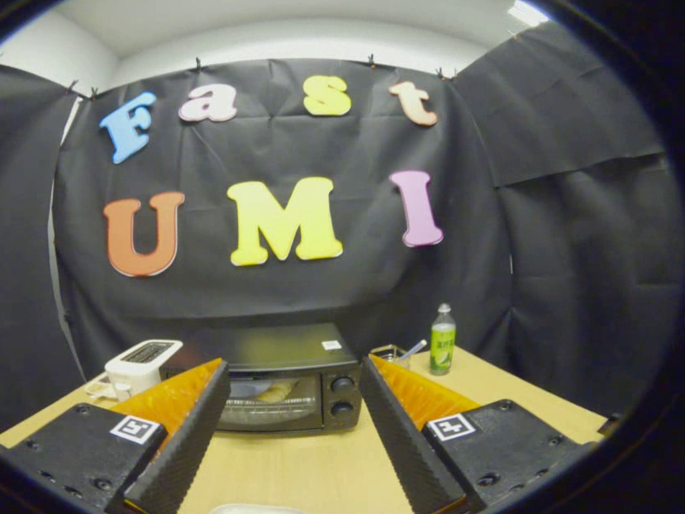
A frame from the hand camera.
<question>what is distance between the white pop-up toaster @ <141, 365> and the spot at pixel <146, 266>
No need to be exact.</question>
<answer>46 centimetres</answer>
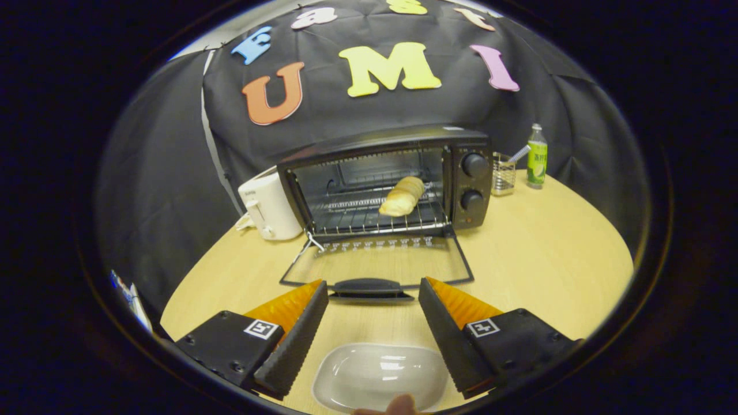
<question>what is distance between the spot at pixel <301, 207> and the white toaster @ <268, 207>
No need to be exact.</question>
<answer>9 centimetres</answer>
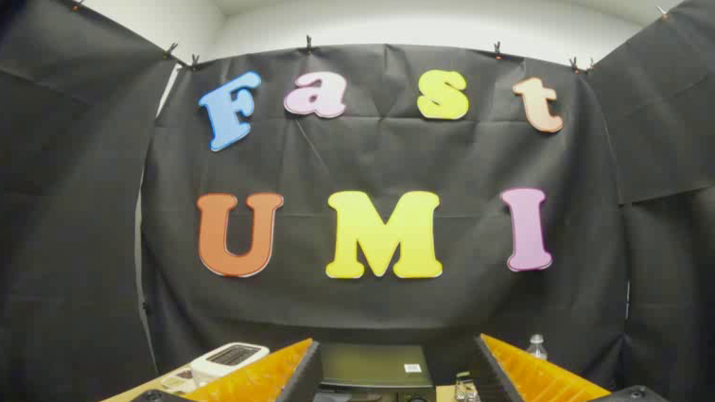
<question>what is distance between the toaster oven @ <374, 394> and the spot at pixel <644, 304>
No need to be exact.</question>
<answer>93 centimetres</answer>
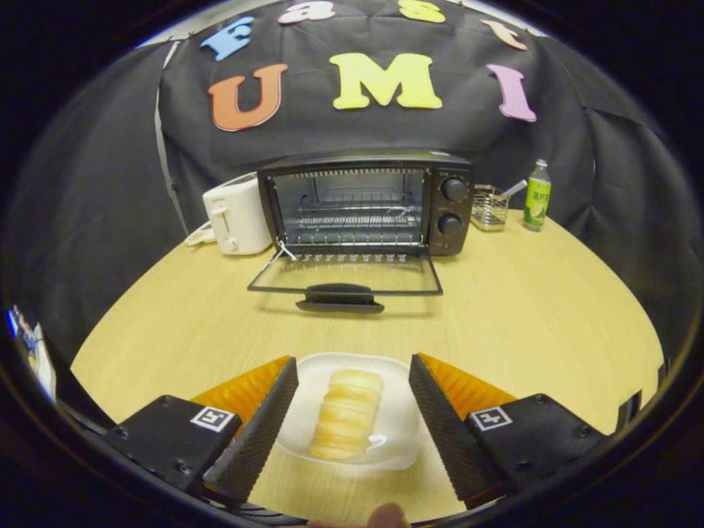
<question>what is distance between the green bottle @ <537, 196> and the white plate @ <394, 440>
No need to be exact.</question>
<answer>60 centimetres</answer>
